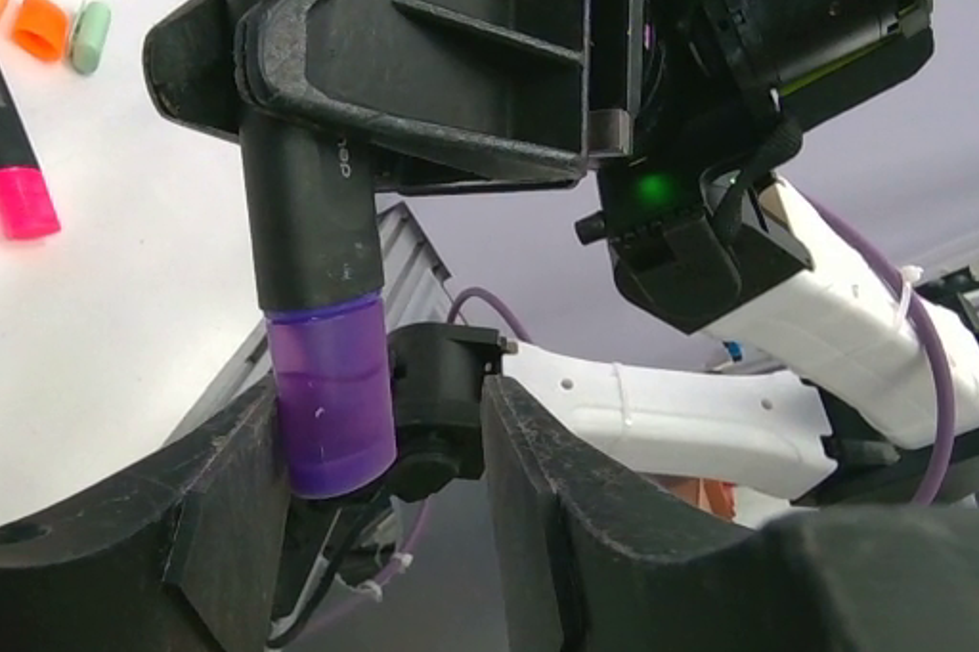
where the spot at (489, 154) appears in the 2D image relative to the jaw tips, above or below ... above
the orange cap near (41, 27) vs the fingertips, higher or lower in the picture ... higher
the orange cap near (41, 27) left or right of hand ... left
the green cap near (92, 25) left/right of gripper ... left
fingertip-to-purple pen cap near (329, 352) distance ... 1.2in
